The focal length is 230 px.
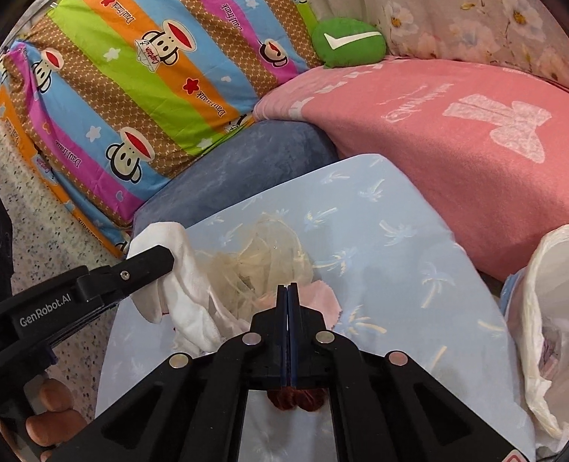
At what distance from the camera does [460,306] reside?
0.169 metres

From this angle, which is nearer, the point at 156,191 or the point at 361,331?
the point at 361,331

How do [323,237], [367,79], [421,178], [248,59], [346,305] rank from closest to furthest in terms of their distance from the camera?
[346,305]
[323,237]
[421,178]
[367,79]
[248,59]

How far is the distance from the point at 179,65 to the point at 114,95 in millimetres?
266

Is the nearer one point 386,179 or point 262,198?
point 386,179

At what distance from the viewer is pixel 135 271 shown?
106mm

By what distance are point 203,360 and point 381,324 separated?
18.5cm

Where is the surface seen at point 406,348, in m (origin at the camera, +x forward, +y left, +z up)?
(0.172, -0.113, -0.108)

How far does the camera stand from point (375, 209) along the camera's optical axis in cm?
30.5

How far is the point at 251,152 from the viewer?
0.694 metres

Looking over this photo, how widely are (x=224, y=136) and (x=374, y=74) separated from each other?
654 mm

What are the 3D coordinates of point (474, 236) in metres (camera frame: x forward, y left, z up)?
(0.307, -0.335, -0.007)

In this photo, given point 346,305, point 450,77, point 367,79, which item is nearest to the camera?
point 346,305

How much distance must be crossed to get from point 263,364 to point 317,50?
1.243 metres

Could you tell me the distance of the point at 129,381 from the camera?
10.72 inches

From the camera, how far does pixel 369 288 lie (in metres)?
0.234

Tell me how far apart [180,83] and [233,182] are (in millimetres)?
495

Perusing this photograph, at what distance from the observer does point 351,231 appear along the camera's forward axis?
0.298 metres

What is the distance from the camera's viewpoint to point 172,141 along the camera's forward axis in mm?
793

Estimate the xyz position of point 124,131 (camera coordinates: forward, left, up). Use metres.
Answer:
(0.661, 0.604, 0.382)

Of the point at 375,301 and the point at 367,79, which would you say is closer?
the point at 375,301

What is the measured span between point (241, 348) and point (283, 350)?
0.052 ft

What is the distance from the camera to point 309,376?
0.220 feet
